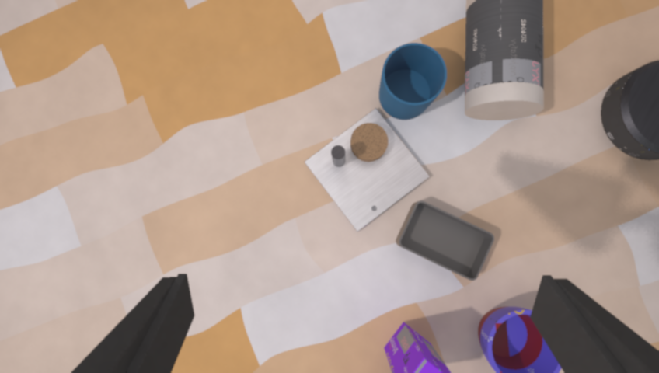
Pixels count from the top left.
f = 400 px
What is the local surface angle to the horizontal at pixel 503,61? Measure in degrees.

20°

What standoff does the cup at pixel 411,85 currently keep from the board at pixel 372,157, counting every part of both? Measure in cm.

0.6 centimetres

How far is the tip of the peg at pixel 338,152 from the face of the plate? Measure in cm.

4.7 centimetres

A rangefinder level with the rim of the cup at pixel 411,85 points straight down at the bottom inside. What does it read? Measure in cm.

5.0 centimetres

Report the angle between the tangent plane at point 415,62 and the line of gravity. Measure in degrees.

2°

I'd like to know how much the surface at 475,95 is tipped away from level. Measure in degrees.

64°

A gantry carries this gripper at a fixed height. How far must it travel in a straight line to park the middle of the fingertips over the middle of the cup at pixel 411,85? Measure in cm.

15.0 centimetres

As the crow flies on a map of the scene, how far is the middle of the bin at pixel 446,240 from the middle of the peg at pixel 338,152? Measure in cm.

11.9 centimetres

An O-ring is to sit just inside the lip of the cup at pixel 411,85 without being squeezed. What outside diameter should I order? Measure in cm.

4.9 centimetres

